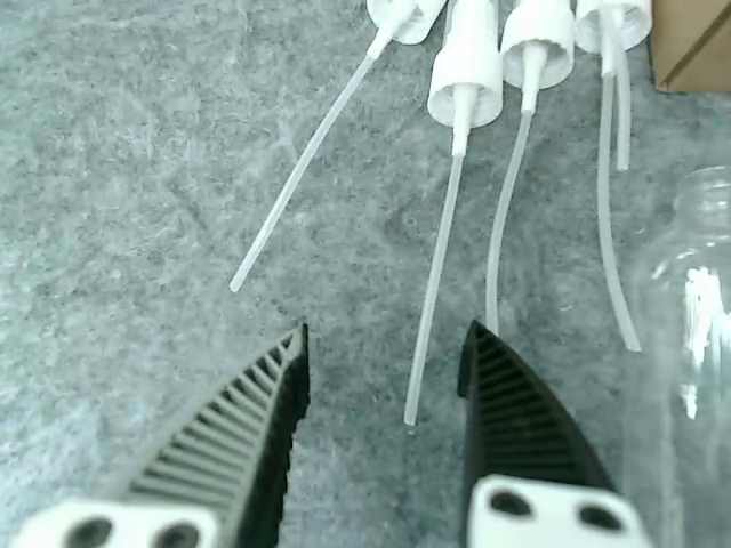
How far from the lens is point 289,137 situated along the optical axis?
0.181 meters

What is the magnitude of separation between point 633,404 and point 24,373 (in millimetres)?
191

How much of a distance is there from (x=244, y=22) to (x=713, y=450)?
209mm

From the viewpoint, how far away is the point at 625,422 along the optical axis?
15.4 centimetres

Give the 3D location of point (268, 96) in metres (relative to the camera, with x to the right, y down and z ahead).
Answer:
(-0.034, -0.066, 0.185)

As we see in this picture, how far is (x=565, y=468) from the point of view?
89mm

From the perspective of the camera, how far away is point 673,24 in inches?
6.55

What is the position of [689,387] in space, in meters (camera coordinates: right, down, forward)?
(0.095, 0.031, 0.151)

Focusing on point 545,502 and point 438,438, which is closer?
point 545,502

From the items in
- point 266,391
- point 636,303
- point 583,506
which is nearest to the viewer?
point 583,506

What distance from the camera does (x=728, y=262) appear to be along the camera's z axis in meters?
0.154

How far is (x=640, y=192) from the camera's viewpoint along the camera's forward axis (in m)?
0.169

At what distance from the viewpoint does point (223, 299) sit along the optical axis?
0.554 feet

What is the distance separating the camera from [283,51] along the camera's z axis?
7.44 inches

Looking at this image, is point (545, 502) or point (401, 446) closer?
point (545, 502)

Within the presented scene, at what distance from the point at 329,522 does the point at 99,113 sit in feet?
0.530

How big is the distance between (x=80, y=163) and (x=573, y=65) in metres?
0.178
